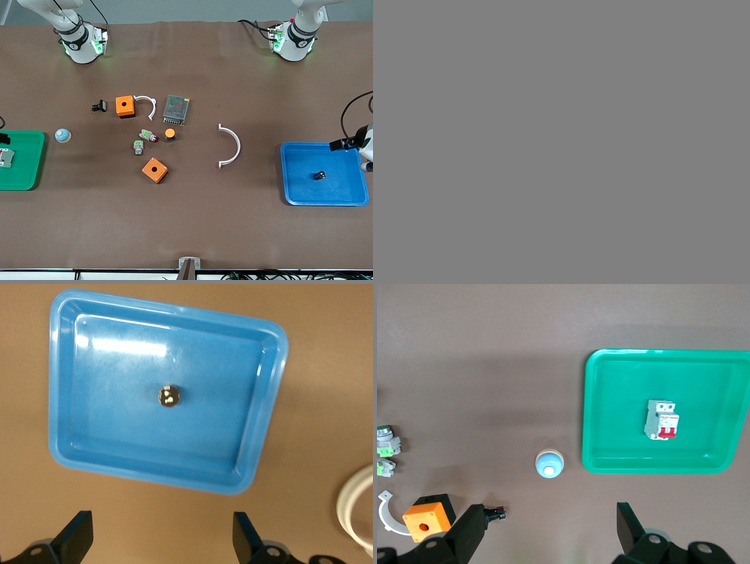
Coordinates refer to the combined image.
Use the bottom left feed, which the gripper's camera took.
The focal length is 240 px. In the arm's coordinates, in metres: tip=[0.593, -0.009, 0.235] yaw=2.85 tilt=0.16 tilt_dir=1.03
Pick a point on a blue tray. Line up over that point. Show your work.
Blue tray: pixel (71, 457)
Spot straight below the gripper: (177, 437)
Error right in the picture: about -0.174 m
Error up in the picture: about -0.027 m
Picture right, in the arm's axes = (cos(yaw), sin(yaw)) = (cos(2.85), sin(2.85)) = (-0.958, 0.287)
Picture up, in the arm's axes = (-sin(yaw), cos(yaw)) = (-0.287, -0.958)
Move = error right * picture right + error up * picture up = -0.174 * (-0.958, 0.287) + (-0.027) * (-0.287, -0.958) = (0.174, -0.024) m
Goal = tip + move = (0.593, -0.009) + (0.174, -0.024) = (0.767, -0.033) m
Length of the move = sqrt(0.174^2 + (-0.024)^2) = 0.176 m
Lined up before moving (within 0.02 m)? 0.176 >= 0.02, so no
